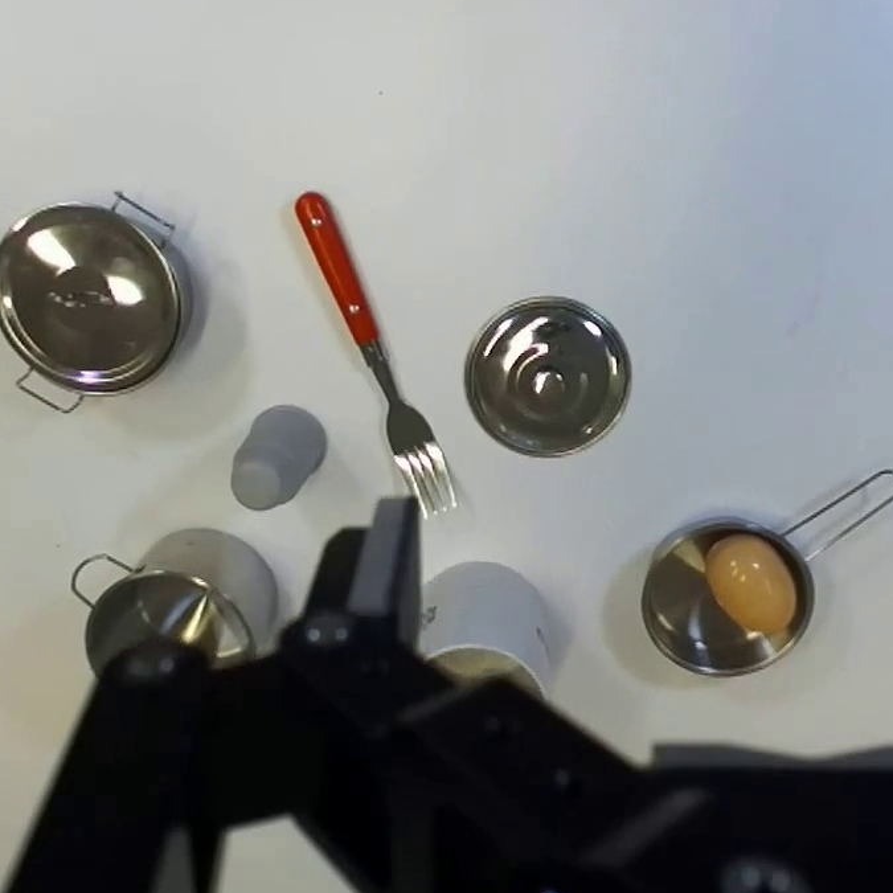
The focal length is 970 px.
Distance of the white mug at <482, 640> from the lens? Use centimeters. About 50.0 centimeters
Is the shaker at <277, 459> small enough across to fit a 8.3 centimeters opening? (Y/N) Y
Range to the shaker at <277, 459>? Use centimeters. About 49.5 centimeters
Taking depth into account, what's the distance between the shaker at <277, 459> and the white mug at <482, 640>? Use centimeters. About 14.0 centimeters
